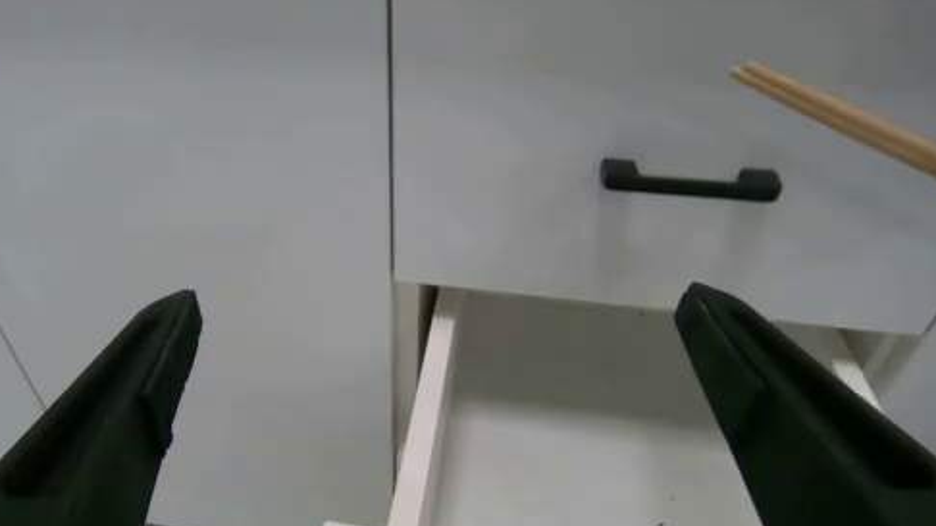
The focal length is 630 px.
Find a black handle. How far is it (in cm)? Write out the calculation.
Location: (690, 180)
Edge pixels: (599, 174), (780, 186)
Apparent span = √((780 − 599)² + (186 − 174)²) = 181 px
Real span ≈ 10.2 cm
Distance from the camera = focal length × real span ÷ apparent span = 630 × 10.2 ÷ 181 = 35.5 cm
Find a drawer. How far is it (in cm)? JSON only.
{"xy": [420, 436], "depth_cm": 41.4}
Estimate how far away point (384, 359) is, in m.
0.520
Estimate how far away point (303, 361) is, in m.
0.537
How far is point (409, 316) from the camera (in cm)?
49.3
